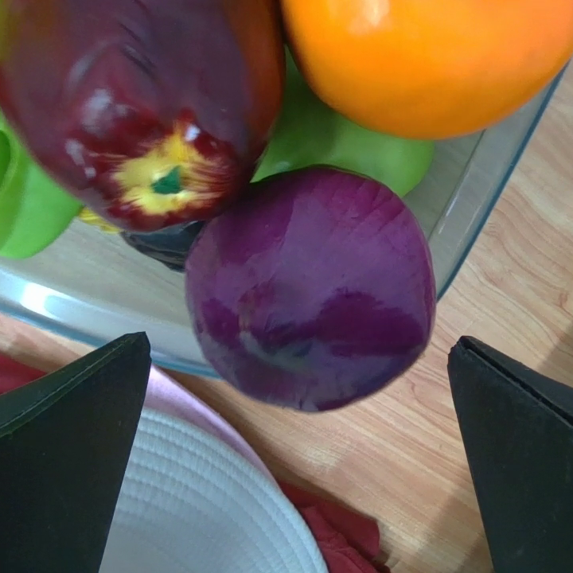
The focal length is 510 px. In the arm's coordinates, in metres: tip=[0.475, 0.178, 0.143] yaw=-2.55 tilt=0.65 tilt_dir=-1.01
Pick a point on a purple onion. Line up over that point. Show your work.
Purple onion: at (310, 305)
Spot straight below the gripper: (294, 343)
Offset right in the picture ≈ 0.005 m
Offset up in the picture ≈ 0.015 m
Picture right, in the arm's axes = (cos(yaw), sin(yaw)) = (cos(-2.55), sin(-2.55)) = (-0.830, -0.558)
Picture up, in the arm's axes = (-sin(yaw), cos(yaw)) = (0.558, -0.830)
Move = offset right × picture right + offset up × picture up = 0.005 × (-0.830, -0.558) + 0.015 × (0.558, -0.830) = (0.004, -0.015) m
New position = tip + move = (0.475, 0.178) + (0.004, -0.015) = (0.479, 0.163) m
Distance to move = √(0.004² + (-0.015)²) = 0.016 m
Lined up already (within 0.02 m)? 0.016 < 0.02, so yes
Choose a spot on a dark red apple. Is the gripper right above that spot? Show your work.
Dark red apple: at (129, 107)
Spot straight below the gripper: (294, 343)
Offset right in the picture ≈ -0.034 m
Offset up in the picture ≈ 0.063 m
Picture right, in the arm's axes = (cos(yaw), sin(yaw)) = (cos(-2.55), sin(-2.55)) = (-0.830, -0.558)
Picture up, in the arm's axes = (-sin(yaw), cos(yaw)) = (0.558, -0.830)
Move = offset right × picture right + offset up × picture up = -0.034 × (-0.830, -0.558) + 0.063 × (0.558, -0.830) = (0.063, -0.033) m
New position = tip + move = (0.475, 0.178) + (0.063, -0.033) = (0.538, 0.145) m
Distance to move = √(0.063² + (-0.033)²) = 0.071 m
Lined up (within 0.02 m)? 0.071 ≥ 0.02, so no
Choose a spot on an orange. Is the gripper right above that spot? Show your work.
Orange: at (428, 48)
Spot straight below the gripper: (294, 343)
Offset right in the picture ≈ 0.033 m
Offset up in the picture ≈ 0.076 m
Picture right, in the arm's axes = (cos(yaw), sin(yaw)) = (cos(-2.55), sin(-2.55)) = (-0.830, -0.558)
Picture up, in the arm's axes = (-sin(yaw), cos(yaw)) = (0.558, -0.830)
Move = offset right × picture right + offset up × picture up = 0.033 × (-0.830, -0.558) + 0.076 × (0.558, -0.830) = (0.015, -0.081) m
New position = tip + move = (0.475, 0.178) + (0.015, -0.081) = (0.490, 0.097) m
Distance to move = √(0.015² + (-0.081)²) = 0.082 m
Lined up (within 0.02 m)? 0.082 ≥ 0.02, so no
